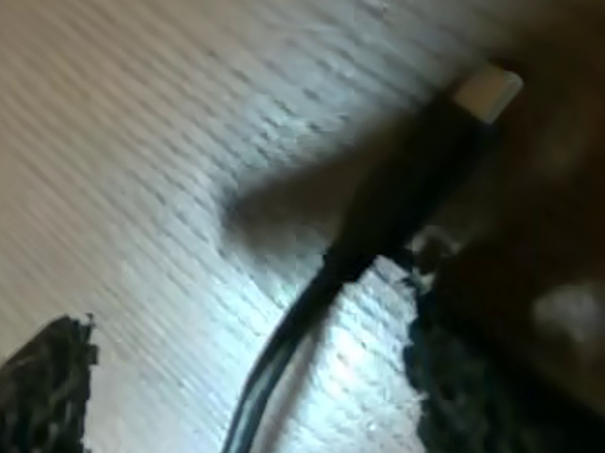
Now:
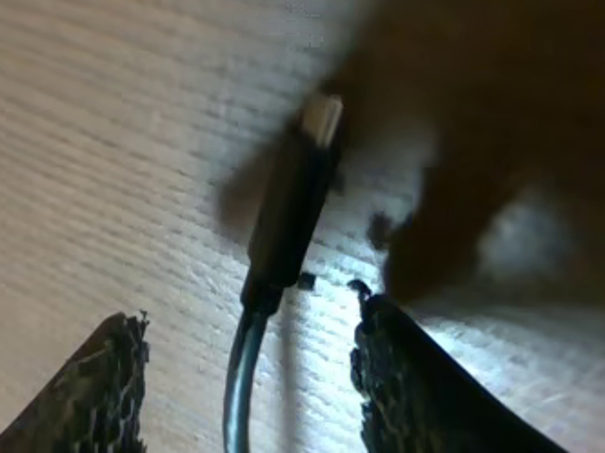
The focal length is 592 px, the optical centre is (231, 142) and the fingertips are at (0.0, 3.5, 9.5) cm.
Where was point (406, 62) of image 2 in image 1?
[594, 60]
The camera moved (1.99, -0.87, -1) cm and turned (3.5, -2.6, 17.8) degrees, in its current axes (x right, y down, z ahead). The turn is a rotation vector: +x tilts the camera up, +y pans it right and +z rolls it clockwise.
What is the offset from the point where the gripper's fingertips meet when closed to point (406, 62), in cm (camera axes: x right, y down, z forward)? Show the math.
Match in image 1: (594, 60)
Lens distortion: small
With the camera's turn undone = (594, 60) rotated by (-3.5, 2.6, -17.8) degrees = (589, -18)
Parallax in x = 589 - 406 = 183 px
Pixels from centre = 589 - 231 = 358 px
Depth = (focal length · move right - pixels from centre · move ahead) / parallax = (592 · 1.99 - 358 · (-1)) / 183 = (1178.08 - (-358)) / 183 = 1536.08 / 183 = 8.4 cm
Right of the camera = (x - centre x) · depth / focal length = (406 - 231) · 8.4 / 592 = 2.5 cm
Down from the camera = (y - centre y) · depth / focal length = (62 - 142) · 8.4 / 592 = -1.1 cm
From the fingertips = (right, down, depth) - fingertips = (2.5, -1.1, 8.4) - (0.0, 3.5, 9.5) = (2.5, -4.6, -1.1) cm
Between the fingers? no
